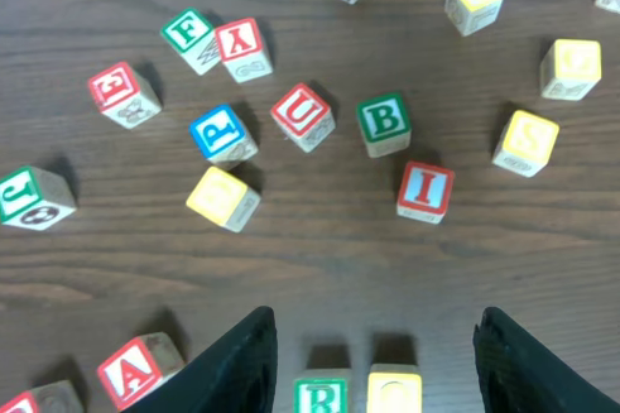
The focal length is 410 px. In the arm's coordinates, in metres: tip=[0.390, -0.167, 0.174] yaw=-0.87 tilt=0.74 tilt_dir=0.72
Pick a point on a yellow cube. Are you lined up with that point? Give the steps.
Yellow cube: at (395, 389)
Going straight down, the gripper lands at: (376, 315)
Gap right in the picture ≈ 0.011 m
Gap up in the picture ≈ -0.040 m
Picture right, in the arm's axes = (cos(yaw), sin(yaw)) = (cos(-0.87), sin(-0.87)) = (0.645, -0.764)
Picture up, in the arm's axes = (-sin(yaw), cos(yaw)) = (0.764, 0.645)
Move = gap right · picture right + gap up · picture up = 0.011 · (0.645, -0.764) + (-0.040) · (0.764, 0.645) = (-0.023, -0.034) m
Target = tip + move = (0.390, -0.167) + (-0.023, -0.034) = (0.367, -0.201) m
Length of the move = √((-0.023)² + (-0.034)²) = 0.041 m
Lined up (within 0.02 m)? 0.041 ≥ 0.02, so no
